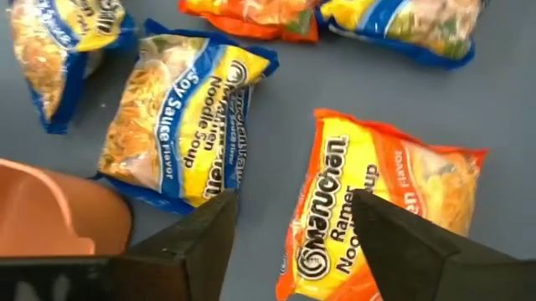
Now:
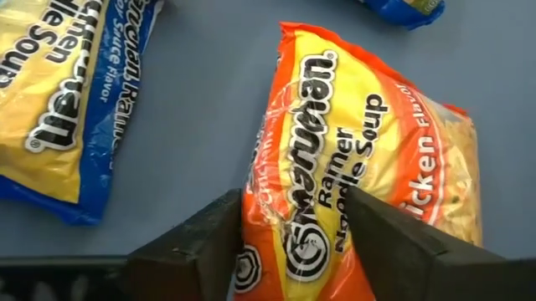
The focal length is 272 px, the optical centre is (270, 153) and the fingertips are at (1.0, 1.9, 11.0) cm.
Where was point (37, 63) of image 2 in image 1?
[200, 152]
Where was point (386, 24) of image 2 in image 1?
[427, 66]
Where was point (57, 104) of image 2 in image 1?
[213, 174]
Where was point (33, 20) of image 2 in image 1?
[195, 128]
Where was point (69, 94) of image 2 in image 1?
[217, 169]
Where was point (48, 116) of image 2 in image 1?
[209, 181]
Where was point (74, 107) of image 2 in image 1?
[220, 175]
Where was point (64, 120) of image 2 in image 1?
[217, 182]
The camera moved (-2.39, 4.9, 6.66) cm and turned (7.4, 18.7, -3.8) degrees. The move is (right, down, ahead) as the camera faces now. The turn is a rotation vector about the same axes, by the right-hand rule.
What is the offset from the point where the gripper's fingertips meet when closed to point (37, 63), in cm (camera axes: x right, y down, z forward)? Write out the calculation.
In image 1: (200, 152)
Lens distortion: small
Corrected for the turn = (200, 152) rotated by (-7.4, -18.7, 3.8) degrees = (90, 182)
Shift in y = 182 - 63 = 119 px
Pixels from centre = 182 - 153 = 29 px
Depth = (focal length * move down - pixels from centre * move ahead) / shift = (272 * 4.9 - 29 * 6.66) / 119 = (1332.8 - 193.14) / 119 = 1139.66 / 119 = 9.6 cm
Right of the camera = (x - centre x) * depth / focal length = (37 - 270) * 9.6 / 272 = -8.2 cm
Down from the camera = (y - centre y) * depth / focal length = (63 - 153) * 9.6 / 272 = -3.2 cm
Offset = (right, down, depth) - fingertips = (-8.2, -3.2, 9.6) - (1.0, 1.9, 11.0) = (-9.2, -5.1, -1.4) cm
Would the fingertips close on that exact spot? no
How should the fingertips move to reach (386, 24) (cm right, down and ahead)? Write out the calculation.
In image 1: (427, 66)
Lens distortion: small
Corrected for the turn = (427, 66) rotated by (-7.4, -18.7, 3.8) degrees = (325, 118)
Shift in y = 118 - 24 = 94 px
Pixels from centre = 118 - 153 = -35 px
Depth = (focal length * move down - pixels from centre * move ahead) / shift = (272 * 4.9 - (-35) * 6.66) / 94 = (1332.8 - (-233.1)) / 94 = 1565.9 / 94 = 16.7 cm
Right of the camera = (x - centre x) * depth / focal length = (386 - 270) * 16.7 / 272 = 7.1 cm
Down from the camera = (y - centre y) * depth / focal length = (24 - 153) * 16.7 / 272 = -7.9 cm
Offset = (right, down, depth) - fingertips = (7.1, -7.9, 16.7) - (1.0, 1.9, 11.0) = (6.1, -9.8, 5.7) cm
Would the fingertips close on that exact spot? no
